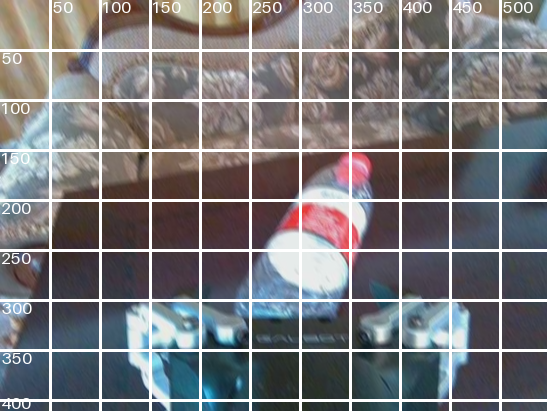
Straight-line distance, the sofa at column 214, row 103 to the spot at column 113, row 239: 1.0m.
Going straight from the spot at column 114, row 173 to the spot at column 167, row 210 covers 0.6m.
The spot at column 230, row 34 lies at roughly 1.4m from the camera.
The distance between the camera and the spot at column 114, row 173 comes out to 0.9m.
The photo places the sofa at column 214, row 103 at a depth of 1.2m.
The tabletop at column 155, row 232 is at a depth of 0.3m.
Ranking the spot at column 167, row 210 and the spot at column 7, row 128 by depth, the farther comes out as the spot at column 7, row 128.
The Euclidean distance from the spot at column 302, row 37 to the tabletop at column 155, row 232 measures 1.3m.
